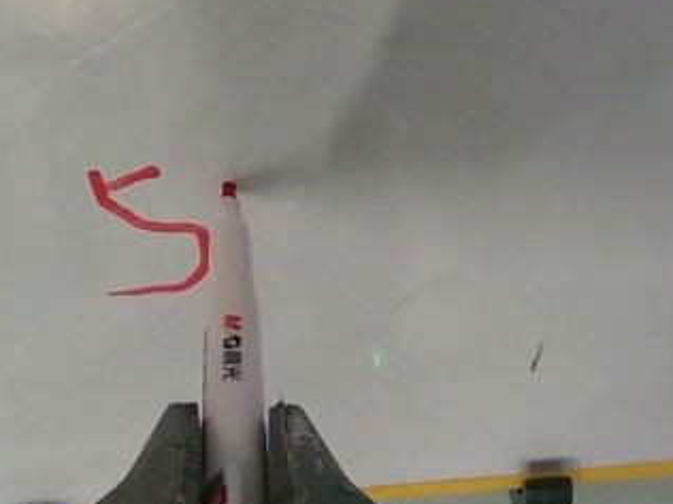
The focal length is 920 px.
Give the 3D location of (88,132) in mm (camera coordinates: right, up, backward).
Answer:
(-50, 24, -181)

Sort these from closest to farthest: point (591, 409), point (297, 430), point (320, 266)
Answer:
point (297, 430) < point (320, 266) < point (591, 409)

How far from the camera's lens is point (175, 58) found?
0.562ft

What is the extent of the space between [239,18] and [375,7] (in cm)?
2.4

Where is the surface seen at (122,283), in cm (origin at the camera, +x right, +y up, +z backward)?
(-5.0, -0.7, -20.8)

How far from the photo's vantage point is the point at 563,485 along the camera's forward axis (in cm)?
26.2

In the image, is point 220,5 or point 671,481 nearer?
point 220,5

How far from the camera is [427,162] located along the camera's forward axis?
0.629 ft

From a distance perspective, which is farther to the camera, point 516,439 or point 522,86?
point 516,439

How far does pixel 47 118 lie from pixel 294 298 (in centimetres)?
7.0

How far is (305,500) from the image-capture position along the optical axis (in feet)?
0.320

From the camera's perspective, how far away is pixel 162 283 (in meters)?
0.208

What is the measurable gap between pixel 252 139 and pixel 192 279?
40mm

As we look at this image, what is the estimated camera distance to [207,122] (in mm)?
181

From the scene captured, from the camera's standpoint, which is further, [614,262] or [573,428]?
[573,428]

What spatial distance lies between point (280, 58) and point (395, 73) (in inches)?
0.86

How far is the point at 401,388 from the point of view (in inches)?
9.37

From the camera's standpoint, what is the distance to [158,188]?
0.626ft

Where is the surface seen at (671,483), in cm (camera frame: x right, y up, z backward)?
(10.3, -7.2, -29.0)

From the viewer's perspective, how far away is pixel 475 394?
0.241 meters

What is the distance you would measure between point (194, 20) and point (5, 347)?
10.0 cm

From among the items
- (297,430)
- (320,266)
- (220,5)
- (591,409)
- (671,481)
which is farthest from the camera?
(671,481)
